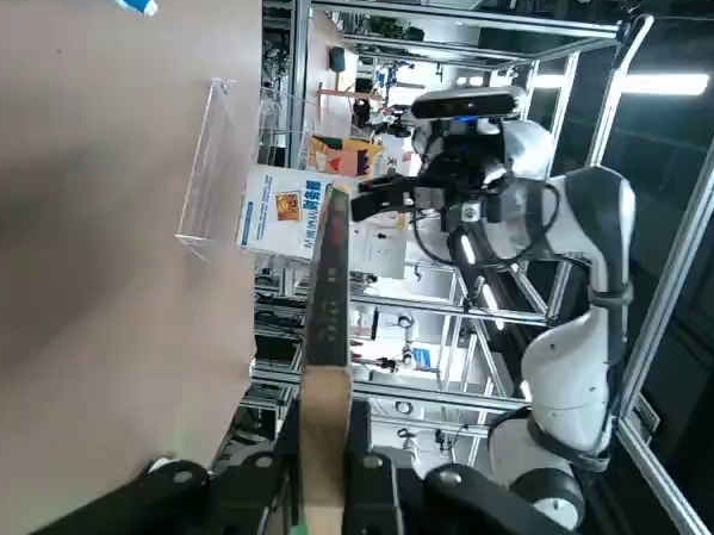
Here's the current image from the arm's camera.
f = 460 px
- pixel (x=54, y=12) or pixel (x=126, y=29) farther away: Pixel (x=126, y=29)
- depth excess of pixel (x=205, y=383) over pixel (x=322, y=261): 86.1 cm
- farther from viewpoint pixel (x=539, y=502) vs pixel (x=190, y=390): Pixel (x=190, y=390)
